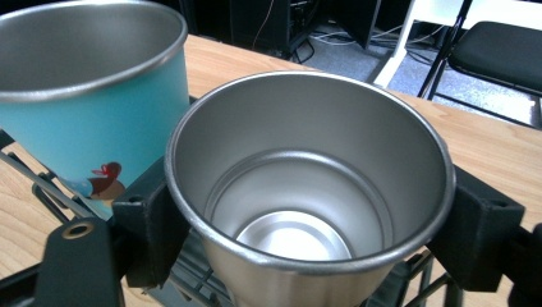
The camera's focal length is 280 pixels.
Depth of the spot at pixel x=145, y=96 from the viewer?
0.100 m
Where along the depth axis is the spot at pixel x=477, y=132, counting from the camera?
0.311 m
Does the spot at pixel x=309, y=214 fall at a range of less than 0.08 m from the camera?
nope
Between the steel cup at x=307, y=198 and the spot at pixel x=303, y=21, which is nearer the lens?
the steel cup at x=307, y=198
For this image, determine the depth of the spot at pixel x=87, y=49.
0.143 m
